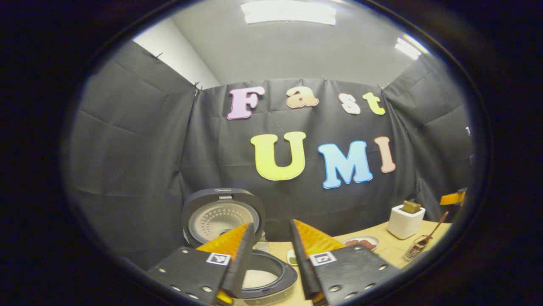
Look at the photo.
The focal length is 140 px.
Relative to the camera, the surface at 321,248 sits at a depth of 7.1 centimeters.
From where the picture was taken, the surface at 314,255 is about 6.1 centimeters away.
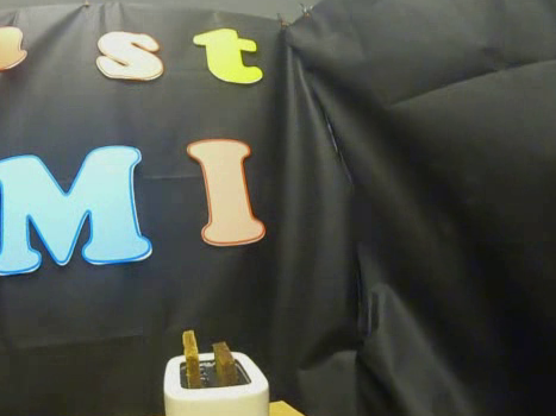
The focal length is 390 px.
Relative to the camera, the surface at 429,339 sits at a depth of 73.3 centimeters.
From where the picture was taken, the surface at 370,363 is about 78.4 centimeters away.
